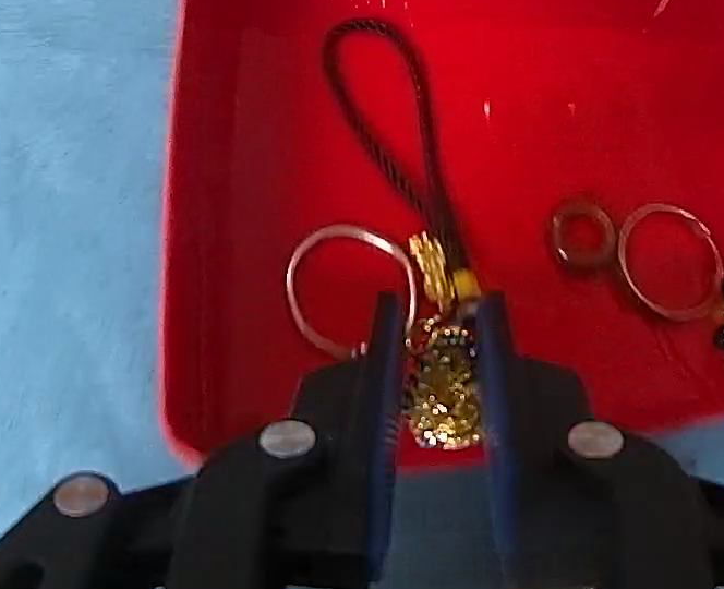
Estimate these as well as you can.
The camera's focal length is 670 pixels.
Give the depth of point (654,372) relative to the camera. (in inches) Depth: 9.2 inches.
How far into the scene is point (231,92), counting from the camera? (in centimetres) Depth: 23.8 centimetres.
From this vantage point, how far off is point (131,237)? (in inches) Somewhere near 9.0 inches.
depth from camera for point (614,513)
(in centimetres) I'd estimate 6.9 centimetres.
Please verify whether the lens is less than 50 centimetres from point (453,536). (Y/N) Y
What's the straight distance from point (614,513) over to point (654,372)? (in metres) Roughly 0.184 metres in a straight line.
